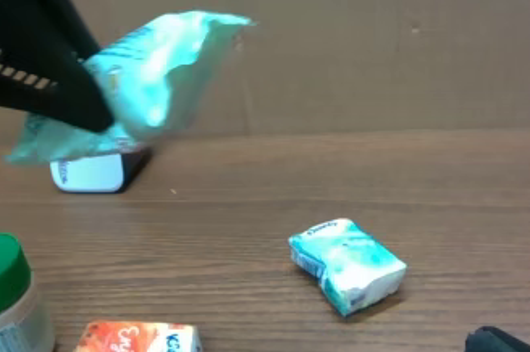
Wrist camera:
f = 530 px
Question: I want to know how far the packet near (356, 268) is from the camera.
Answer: 34.7 centimetres

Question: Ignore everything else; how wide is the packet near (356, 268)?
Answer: 7.0 centimetres

